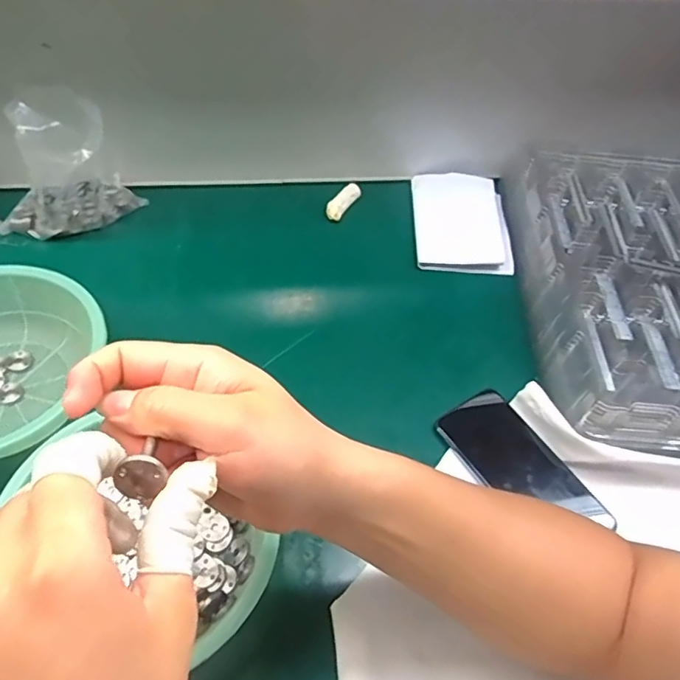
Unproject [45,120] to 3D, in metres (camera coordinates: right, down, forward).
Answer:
(-0.271, -0.202, 0.511)

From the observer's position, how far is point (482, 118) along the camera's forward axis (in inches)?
26.48

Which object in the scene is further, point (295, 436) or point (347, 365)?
point (347, 365)

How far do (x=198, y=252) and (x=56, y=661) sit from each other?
19.59 inches

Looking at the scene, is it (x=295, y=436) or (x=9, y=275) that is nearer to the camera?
(x=295, y=436)

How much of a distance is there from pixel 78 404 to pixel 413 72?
0.594m

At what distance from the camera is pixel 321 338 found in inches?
22.07

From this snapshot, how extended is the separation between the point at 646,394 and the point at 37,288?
55.2 centimetres

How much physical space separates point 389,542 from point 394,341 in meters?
0.298

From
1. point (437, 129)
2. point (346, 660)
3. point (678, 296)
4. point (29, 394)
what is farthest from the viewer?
point (437, 129)

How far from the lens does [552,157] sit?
0.662 m

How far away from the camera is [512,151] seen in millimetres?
689

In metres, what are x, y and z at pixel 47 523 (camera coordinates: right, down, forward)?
(-0.093, 0.058, 0.176)

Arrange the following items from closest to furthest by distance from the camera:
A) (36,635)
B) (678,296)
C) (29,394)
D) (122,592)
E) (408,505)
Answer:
(36,635)
(122,592)
(408,505)
(29,394)
(678,296)

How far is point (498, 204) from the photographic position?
0.685 m

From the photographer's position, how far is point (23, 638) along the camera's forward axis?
0.164 meters

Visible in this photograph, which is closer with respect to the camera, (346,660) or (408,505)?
(408,505)

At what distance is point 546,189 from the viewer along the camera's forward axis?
640 mm

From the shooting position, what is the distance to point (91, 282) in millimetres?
596

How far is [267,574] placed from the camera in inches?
14.87

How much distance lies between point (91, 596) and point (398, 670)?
0.286 m

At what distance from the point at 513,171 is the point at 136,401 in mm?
586

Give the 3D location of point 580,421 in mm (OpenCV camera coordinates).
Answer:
(202, 69, 468)
